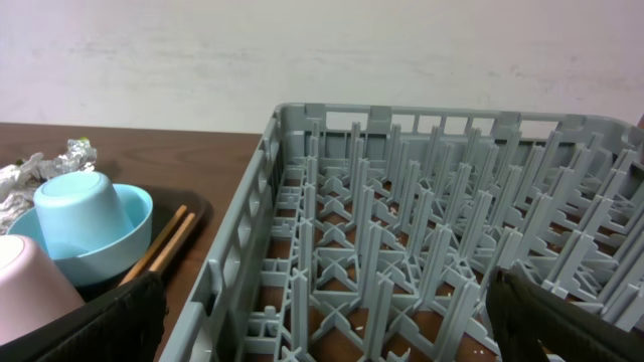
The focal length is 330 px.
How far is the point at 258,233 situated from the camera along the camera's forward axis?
301mm

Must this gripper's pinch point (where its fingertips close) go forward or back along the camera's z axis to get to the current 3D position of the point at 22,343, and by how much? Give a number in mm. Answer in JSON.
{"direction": "back", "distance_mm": 36}

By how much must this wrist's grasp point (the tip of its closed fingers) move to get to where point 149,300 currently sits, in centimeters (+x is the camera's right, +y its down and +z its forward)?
(-4.6, -0.2, -0.7)

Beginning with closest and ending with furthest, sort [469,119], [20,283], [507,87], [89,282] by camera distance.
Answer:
[20,283] < [89,282] < [469,119] < [507,87]

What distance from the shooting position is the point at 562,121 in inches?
17.89

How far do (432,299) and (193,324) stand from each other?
19.8 cm

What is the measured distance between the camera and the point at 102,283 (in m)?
0.296

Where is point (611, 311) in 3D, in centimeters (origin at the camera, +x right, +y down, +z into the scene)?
(23.7, 10.7, 26.2)

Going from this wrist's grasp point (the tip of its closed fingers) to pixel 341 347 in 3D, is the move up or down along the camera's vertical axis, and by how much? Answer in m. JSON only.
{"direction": "down", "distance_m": 0.096}

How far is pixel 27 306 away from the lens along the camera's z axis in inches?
8.24

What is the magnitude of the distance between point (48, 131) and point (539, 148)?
80.7 centimetres

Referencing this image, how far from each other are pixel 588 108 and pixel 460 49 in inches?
10.02

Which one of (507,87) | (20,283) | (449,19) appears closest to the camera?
(20,283)

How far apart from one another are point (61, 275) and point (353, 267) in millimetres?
237

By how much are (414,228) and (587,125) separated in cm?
33.5

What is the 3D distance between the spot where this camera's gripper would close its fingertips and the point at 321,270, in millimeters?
226

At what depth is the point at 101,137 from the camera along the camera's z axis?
590mm

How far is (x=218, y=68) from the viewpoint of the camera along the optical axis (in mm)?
565

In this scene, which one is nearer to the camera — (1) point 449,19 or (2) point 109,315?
(2) point 109,315

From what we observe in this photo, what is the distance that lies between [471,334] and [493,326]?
0.210 meters

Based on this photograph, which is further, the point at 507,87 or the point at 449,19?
the point at 507,87

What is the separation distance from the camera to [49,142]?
0.567 metres

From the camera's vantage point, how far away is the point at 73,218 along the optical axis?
0.271 meters

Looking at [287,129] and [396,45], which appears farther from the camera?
[396,45]

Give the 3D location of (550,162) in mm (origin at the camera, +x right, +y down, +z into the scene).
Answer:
(339, -25, 473)

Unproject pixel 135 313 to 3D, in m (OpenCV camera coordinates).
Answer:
(-0.046, 0.034, 0.082)

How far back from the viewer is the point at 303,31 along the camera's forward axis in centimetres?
52.7
